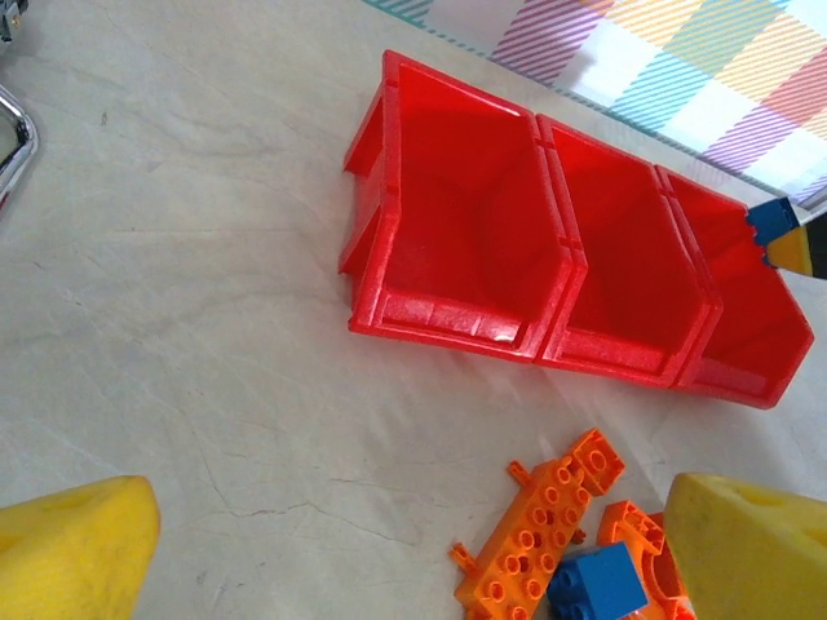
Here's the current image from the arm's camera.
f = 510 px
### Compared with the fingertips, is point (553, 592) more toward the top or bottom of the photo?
bottom

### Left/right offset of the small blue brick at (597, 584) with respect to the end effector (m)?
right by 0.097 meters

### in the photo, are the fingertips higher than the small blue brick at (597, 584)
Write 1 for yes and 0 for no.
1

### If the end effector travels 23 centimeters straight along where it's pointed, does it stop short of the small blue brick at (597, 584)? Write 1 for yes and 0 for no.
0

